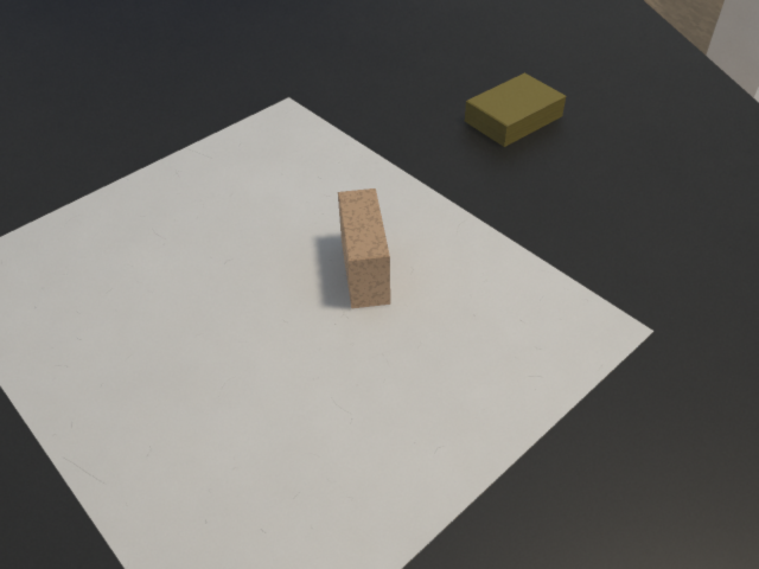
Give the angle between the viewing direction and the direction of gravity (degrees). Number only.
43
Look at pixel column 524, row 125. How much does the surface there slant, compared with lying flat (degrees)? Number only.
89
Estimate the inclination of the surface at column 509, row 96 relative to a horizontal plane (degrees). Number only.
0
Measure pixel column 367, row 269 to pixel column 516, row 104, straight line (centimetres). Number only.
21.2
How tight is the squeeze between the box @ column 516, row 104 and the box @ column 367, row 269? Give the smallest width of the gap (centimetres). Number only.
13.3
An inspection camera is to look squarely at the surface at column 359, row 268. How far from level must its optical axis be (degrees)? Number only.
0
